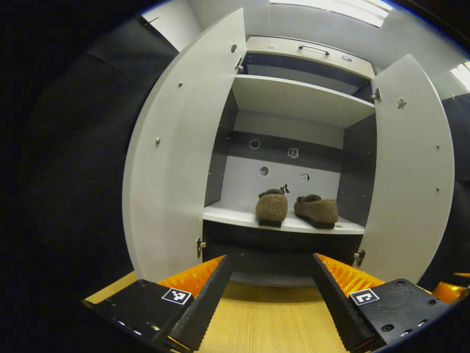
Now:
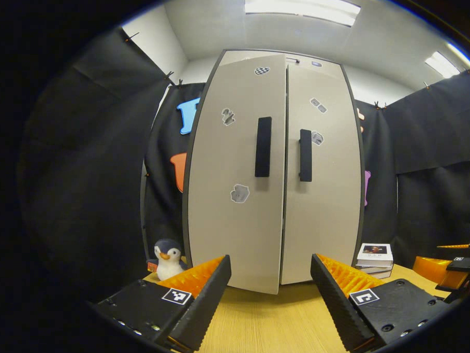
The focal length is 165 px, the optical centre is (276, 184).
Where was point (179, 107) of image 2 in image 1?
hidden
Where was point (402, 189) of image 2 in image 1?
hidden
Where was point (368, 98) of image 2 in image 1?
hidden
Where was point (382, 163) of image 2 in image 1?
hidden
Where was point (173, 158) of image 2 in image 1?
hidden
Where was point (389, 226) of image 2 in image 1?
hidden
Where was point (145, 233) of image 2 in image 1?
hidden
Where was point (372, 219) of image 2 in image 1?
hidden
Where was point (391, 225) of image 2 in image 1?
hidden
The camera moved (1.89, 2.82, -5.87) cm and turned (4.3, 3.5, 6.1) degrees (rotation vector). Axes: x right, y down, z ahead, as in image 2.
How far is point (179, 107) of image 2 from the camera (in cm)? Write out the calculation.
Same point in image 1: hidden, so can't triangulate
Estimated depth ≈ 96.7 cm
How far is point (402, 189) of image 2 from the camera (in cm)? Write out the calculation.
Same point in image 1: hidden, so can't triangulate
Estimated depth ≈ 98.4 cm
